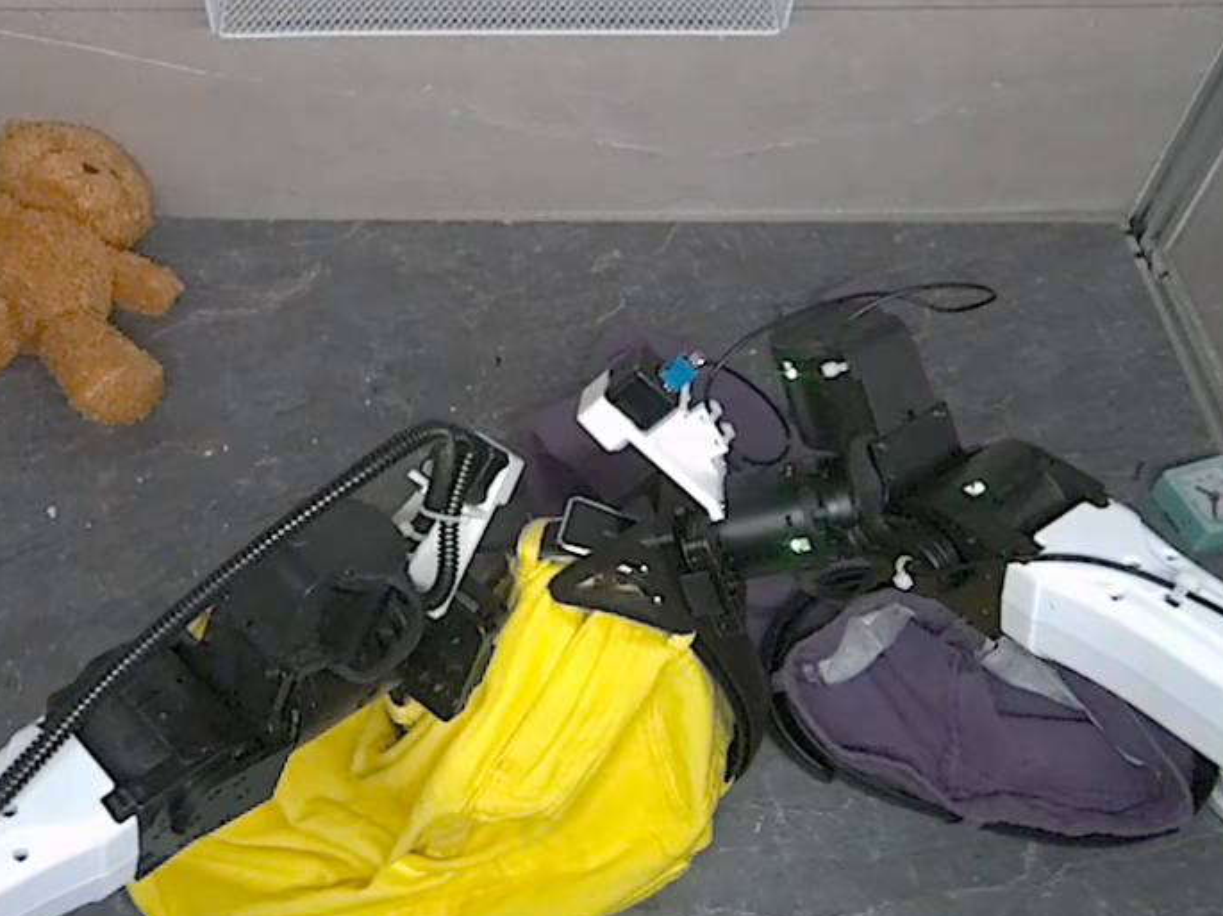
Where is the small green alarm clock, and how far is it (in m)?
(1207, 502), 1.012 m
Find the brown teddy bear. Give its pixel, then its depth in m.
(45, 236), 1.097 m
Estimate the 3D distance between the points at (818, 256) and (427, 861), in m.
0.683
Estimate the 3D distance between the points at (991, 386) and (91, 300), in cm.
77.3
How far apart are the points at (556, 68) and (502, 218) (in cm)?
16.5
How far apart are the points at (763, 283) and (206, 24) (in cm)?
54.8
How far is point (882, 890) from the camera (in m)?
0.852
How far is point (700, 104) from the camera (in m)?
1.165
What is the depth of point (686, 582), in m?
0.667
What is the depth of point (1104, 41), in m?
1.108
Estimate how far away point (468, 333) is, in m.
1.155
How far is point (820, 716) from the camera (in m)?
0.895
